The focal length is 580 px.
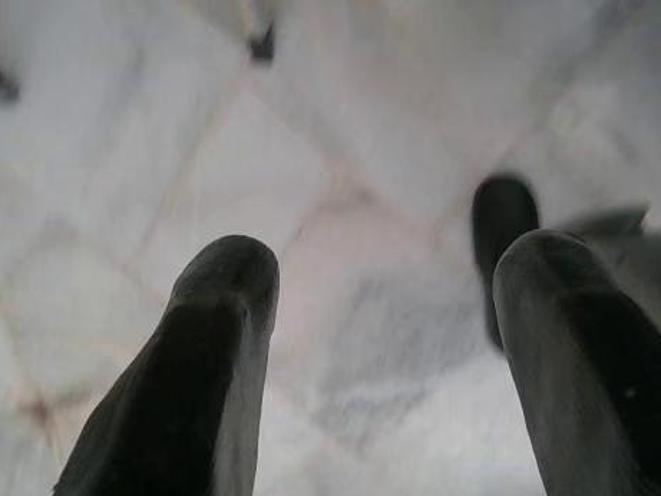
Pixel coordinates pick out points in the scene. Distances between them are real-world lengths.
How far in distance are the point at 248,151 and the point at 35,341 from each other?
1.168ft

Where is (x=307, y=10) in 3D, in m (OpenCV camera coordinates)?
(-0.023, -0.248, 0.594)

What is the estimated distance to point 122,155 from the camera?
64.9 centimetres

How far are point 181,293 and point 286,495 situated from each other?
2.178ft

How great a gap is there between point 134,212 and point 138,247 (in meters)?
0.040

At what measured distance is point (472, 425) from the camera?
631 millimetres

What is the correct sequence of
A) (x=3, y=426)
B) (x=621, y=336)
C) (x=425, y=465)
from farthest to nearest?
(x=3, y=426)
(x=425, y=465)
(x=621, y=336)

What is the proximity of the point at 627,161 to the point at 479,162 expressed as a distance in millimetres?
149

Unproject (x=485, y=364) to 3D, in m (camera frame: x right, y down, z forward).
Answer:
(0.170, 0.127, 0.620)

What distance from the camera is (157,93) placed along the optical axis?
2.073 feet

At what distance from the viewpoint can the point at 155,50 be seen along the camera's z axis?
624mm

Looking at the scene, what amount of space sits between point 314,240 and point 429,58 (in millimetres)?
227

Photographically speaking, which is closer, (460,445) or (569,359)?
(569,359)

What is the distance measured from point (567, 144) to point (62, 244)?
0.576 metres

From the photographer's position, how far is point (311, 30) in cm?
59.7

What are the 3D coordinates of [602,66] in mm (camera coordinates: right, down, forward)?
(275, -183, 565)

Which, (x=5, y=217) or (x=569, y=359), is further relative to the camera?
(x=5, y=217)

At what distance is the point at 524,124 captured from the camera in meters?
0.583

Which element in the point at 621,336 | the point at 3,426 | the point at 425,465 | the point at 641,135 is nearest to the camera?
the point at 621,336

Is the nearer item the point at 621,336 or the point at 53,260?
the point at 621,336

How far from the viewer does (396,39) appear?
0.587 metres

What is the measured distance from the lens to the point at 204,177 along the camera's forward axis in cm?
63.9

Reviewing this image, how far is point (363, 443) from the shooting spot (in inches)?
25.80
